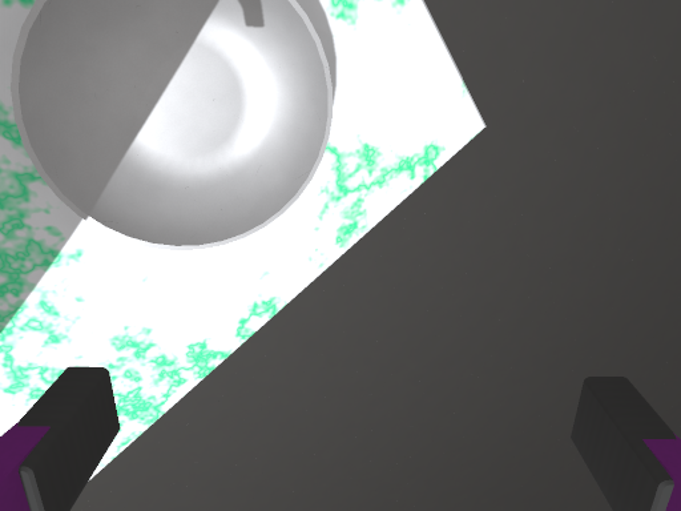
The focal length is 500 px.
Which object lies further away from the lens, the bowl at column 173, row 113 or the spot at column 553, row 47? spot at column 553, row 47
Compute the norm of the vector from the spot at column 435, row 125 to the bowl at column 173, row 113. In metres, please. 0.18
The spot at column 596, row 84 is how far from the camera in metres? 1.22
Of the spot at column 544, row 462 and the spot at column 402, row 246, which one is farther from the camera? spot at column 544, row 462
